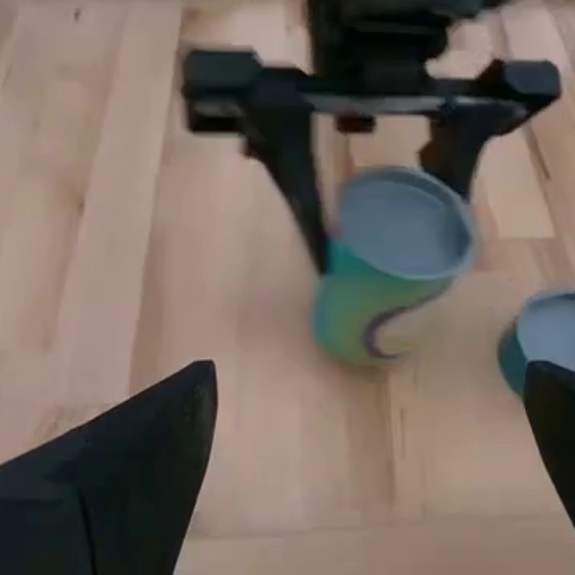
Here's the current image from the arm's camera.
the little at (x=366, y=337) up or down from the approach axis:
down
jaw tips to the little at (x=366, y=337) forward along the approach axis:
14.5 centimeters
